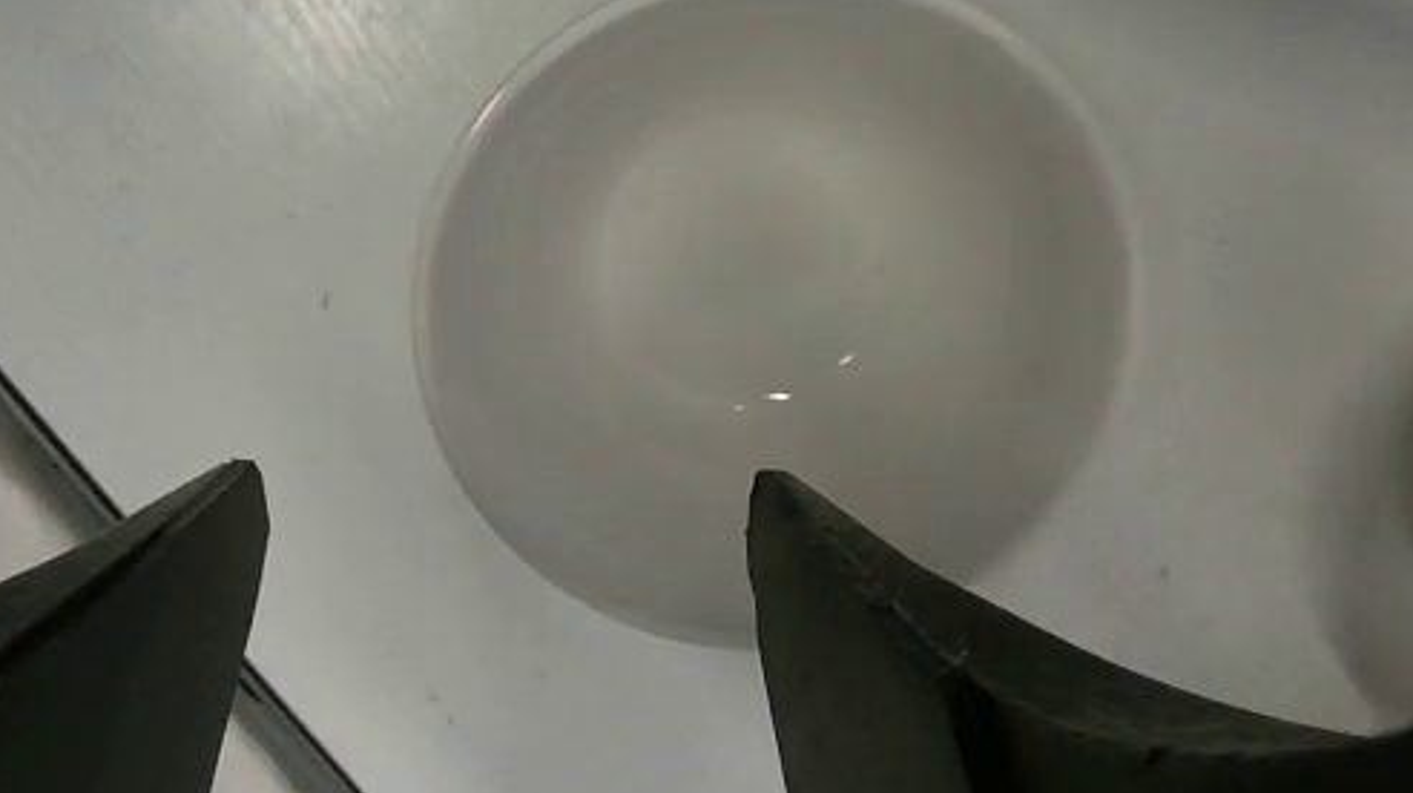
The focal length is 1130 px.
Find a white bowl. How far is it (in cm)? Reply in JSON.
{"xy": [788, 219], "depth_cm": 23.3}
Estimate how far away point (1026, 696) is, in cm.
7.4
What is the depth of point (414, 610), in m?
0.271
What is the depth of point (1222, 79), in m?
0.215
